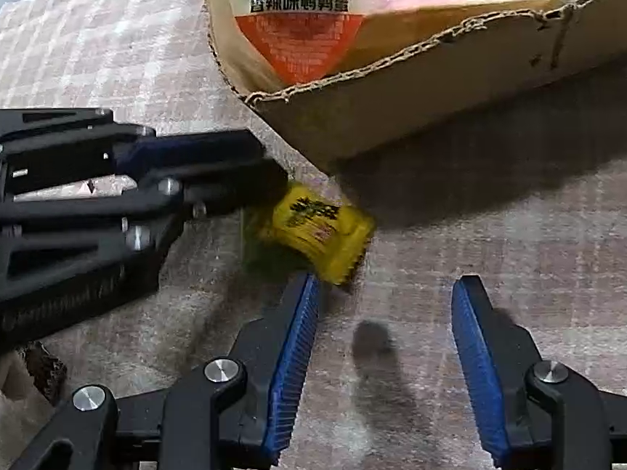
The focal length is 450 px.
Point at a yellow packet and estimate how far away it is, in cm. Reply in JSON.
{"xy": [330, 233], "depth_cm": 15.2}
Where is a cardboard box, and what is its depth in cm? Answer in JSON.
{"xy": [484, 59], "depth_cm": 11.2}
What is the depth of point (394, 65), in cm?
10.2
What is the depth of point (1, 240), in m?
0.08
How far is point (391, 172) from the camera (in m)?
0.16
